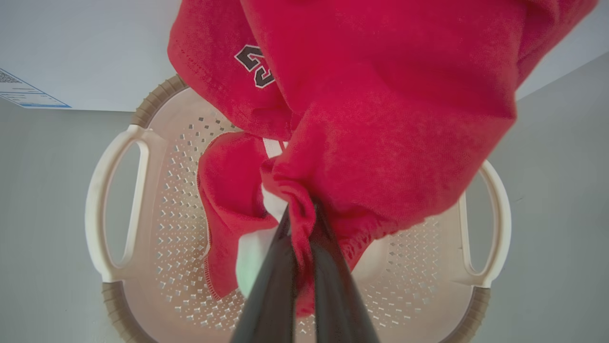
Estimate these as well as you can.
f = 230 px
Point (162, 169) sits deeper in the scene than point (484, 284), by 0.039 metres.
